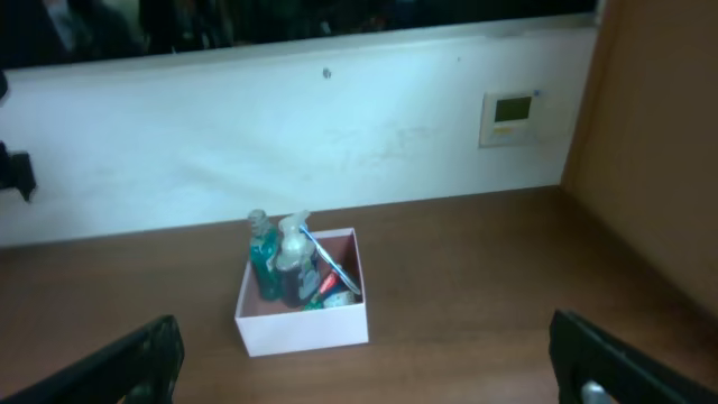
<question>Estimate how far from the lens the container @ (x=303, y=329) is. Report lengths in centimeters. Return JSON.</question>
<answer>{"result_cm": 54.7}</answer>
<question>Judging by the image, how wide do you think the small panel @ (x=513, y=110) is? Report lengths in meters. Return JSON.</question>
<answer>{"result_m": 0.127}</answer>
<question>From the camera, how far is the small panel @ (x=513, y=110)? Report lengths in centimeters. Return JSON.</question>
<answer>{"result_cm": 82.1}</answer>
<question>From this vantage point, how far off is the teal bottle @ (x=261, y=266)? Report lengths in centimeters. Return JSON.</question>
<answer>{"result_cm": 62.5}</answer>
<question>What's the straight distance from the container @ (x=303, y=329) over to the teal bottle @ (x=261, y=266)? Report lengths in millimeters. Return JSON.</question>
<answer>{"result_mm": 139}</answer>
